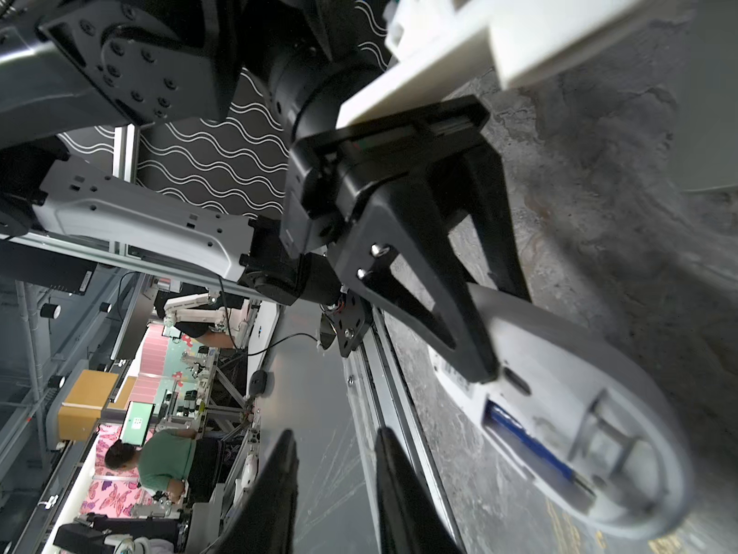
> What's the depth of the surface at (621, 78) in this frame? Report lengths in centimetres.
18.0 cm
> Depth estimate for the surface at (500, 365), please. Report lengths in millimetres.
121 mm
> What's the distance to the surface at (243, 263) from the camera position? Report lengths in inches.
13.8 in
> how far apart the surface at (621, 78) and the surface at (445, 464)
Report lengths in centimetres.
24.1 cm
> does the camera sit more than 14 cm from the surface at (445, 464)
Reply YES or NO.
YES
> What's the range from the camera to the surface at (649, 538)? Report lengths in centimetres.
10.0 cm
